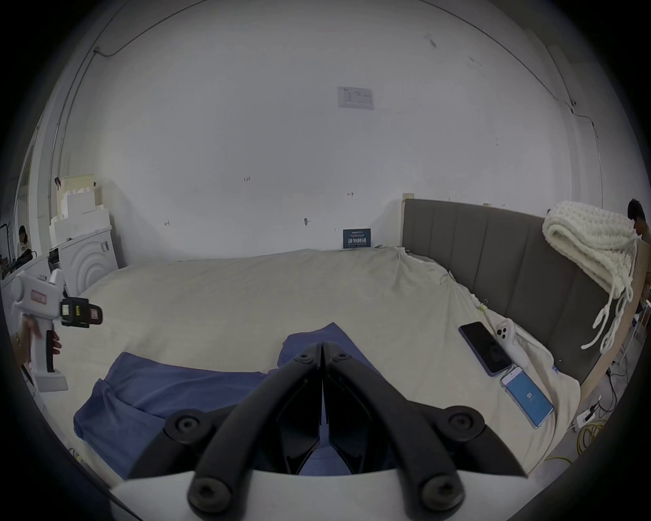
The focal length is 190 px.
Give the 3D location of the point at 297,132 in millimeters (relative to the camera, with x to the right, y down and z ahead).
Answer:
(-164, -740, 946)

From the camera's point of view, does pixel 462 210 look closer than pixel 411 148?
Yes

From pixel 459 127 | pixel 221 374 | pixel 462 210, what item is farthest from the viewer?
pixel 459 127

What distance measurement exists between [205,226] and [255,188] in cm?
40.4

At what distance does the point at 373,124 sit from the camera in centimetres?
96.0

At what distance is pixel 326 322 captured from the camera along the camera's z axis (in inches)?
18.85

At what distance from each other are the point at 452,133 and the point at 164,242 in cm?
219.2

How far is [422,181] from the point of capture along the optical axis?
1091 millimetres

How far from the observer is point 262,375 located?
318mm

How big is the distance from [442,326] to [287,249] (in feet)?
3.101

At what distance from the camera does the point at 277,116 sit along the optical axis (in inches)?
35.39

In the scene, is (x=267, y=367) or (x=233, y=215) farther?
(x=233, y=215)

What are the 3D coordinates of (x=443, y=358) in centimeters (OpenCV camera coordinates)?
(24.8, 20.5, 32.6)

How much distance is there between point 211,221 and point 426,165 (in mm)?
1432

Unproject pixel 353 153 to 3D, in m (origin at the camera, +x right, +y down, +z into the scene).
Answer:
(0.163, -0.629, 1.014)

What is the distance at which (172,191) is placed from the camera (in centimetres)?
95.9

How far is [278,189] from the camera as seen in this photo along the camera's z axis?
1045mm

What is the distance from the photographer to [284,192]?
1053mm

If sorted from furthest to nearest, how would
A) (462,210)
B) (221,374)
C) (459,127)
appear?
(459,127) > (462,210) > (221,374)

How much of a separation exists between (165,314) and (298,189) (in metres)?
0.905

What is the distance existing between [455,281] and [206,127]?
1.515 meters

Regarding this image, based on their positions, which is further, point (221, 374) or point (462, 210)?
point (462, 210)

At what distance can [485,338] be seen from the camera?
337mm
